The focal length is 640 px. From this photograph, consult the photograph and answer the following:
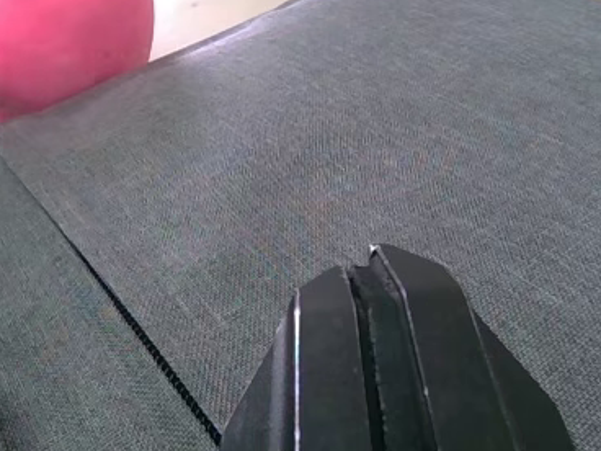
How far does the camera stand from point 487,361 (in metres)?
0.067

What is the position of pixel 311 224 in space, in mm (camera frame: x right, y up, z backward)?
(2, 0, -131)

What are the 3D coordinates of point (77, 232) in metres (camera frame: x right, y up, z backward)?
(-0.050, -0.002, -0.145)

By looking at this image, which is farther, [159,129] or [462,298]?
[159,129]

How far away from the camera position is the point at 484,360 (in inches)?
2.62

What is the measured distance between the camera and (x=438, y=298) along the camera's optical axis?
0.074 meters

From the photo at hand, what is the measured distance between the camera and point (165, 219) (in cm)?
14.1

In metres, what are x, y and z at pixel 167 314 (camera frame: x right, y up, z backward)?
(-0.024, -0.016, -0.117)

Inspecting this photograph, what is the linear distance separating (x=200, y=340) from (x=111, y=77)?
0.154m

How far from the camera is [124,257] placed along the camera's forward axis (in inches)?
5.26

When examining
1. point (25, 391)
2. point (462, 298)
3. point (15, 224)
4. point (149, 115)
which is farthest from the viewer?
point (149, 115)

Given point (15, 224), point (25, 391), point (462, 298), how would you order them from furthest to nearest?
point (15, 224)
point (25, 391)
point (462, 298)

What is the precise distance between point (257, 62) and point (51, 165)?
0.240ft

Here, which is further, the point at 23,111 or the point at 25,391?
the point at 23,111

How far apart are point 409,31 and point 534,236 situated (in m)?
0.107

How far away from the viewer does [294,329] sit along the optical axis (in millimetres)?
72

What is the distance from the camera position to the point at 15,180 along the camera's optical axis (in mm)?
177

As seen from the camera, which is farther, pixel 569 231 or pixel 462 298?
pixel 569 231

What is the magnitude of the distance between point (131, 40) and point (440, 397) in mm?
206

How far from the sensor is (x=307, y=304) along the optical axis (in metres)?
0.075

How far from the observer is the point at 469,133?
151 millimetres

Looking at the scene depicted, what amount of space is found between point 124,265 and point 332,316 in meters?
0.071

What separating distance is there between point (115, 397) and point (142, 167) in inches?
2.88
